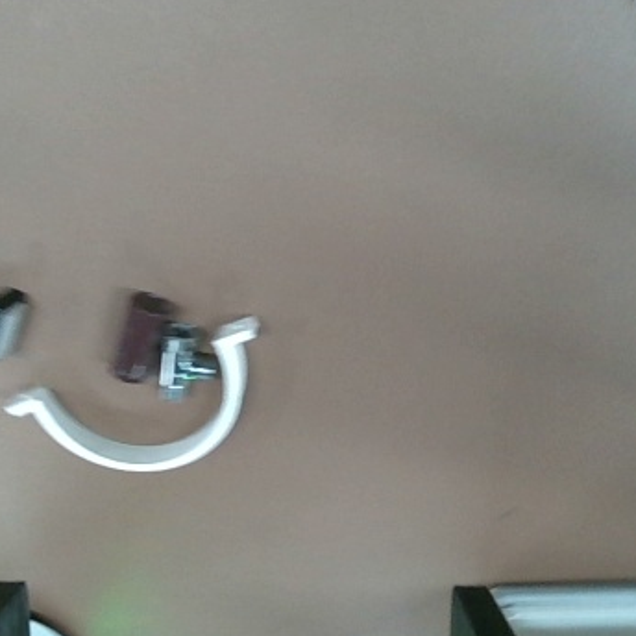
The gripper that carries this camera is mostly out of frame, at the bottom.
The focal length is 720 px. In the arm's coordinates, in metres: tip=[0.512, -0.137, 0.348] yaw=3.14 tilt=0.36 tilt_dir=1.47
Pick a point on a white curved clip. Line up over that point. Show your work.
White curved clip: at (39, 402)
Spot straight below the gripper: (286, 219)
Offset right in the picture ≈ -0.189 m
Offset up in the picture ≈ -0.135 m
Picture right, in the arm's axes = (cos(yaw), sin(yaw)) = (cos(3.14), sin(3.14)) = (-1.000, 0.002)
Picture up, in the arm's axes = (-sin(yaw), cos(yaw)) = (-0.002, -1.000)
Move = offset right · picture right + offset up · picture up = -0.189 · (-1.000, 0.002) + (-0.135) · (-0.002, -1.000) = (0.189, 0.135) m
New position = tip + move = (0.512, -0.137) + (0.189, 0.135) = (0.701, -0.002) m
Distance to move = √(0.189² + 0.135²) = 0.232 m
Already lined up (within 0.02 m)? 0.232 ≥ 0.02, so no
